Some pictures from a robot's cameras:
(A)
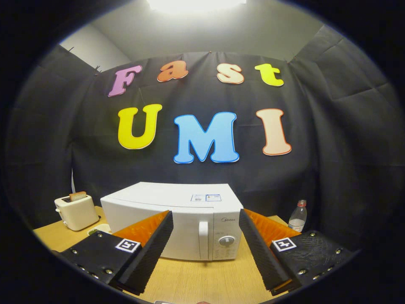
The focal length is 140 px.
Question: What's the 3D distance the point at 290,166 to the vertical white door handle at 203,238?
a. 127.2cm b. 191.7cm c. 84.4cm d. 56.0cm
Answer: d

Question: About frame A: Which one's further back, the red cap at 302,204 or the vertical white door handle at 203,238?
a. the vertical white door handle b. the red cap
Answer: b

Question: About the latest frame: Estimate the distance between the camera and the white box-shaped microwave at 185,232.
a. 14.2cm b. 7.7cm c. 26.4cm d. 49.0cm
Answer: c

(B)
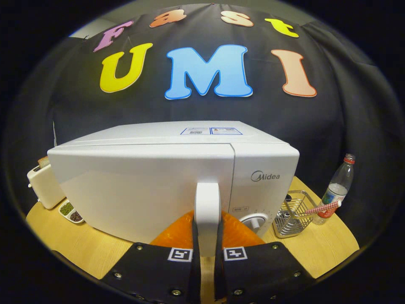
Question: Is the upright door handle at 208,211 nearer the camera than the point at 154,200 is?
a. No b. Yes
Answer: b

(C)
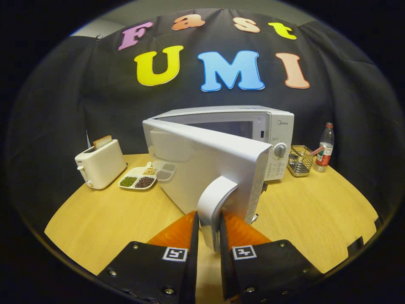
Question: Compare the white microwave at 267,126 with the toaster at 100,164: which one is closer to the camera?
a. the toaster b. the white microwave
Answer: b

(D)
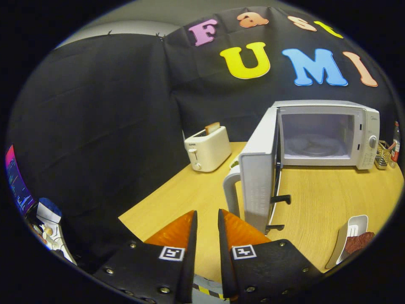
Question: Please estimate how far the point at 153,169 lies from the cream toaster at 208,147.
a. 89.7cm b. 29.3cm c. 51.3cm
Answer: c

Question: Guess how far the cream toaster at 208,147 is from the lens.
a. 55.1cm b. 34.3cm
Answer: a

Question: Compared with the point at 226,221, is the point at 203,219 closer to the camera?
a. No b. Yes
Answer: a

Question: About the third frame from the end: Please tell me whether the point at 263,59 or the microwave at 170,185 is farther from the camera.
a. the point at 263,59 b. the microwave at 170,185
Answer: a

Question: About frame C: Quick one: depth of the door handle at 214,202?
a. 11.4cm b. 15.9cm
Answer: a

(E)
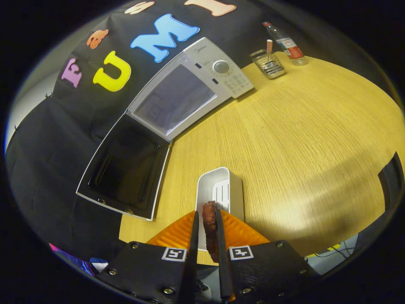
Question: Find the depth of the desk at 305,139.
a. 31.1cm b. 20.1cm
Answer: b

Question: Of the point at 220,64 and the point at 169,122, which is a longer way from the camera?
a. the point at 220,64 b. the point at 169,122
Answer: b

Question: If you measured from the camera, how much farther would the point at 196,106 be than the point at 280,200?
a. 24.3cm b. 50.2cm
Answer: a

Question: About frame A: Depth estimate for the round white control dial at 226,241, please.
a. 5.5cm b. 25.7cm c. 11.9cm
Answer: b

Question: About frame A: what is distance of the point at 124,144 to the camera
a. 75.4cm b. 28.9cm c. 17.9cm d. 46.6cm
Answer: a

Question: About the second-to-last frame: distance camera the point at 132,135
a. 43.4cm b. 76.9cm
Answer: b

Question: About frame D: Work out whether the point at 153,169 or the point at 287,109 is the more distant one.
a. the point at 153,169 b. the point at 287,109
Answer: a

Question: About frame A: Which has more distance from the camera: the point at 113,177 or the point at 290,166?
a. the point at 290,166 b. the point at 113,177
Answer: b

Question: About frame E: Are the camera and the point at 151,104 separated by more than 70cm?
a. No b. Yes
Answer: a

